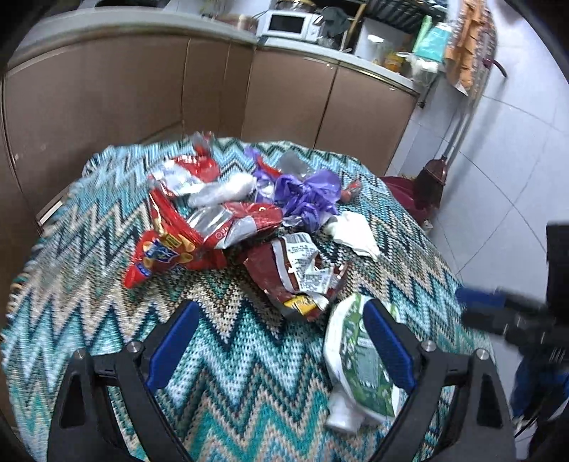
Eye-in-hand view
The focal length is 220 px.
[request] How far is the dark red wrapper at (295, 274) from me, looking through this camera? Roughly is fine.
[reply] I'd say 20 cm.
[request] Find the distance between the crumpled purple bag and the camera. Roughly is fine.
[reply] The depth is 25 cm.
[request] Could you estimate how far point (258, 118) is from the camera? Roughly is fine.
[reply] 111 cm.
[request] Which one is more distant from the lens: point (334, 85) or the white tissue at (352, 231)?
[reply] Point (334, 85), I'd say.
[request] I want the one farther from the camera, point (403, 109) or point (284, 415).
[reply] Point (403, 109) is the farther one.
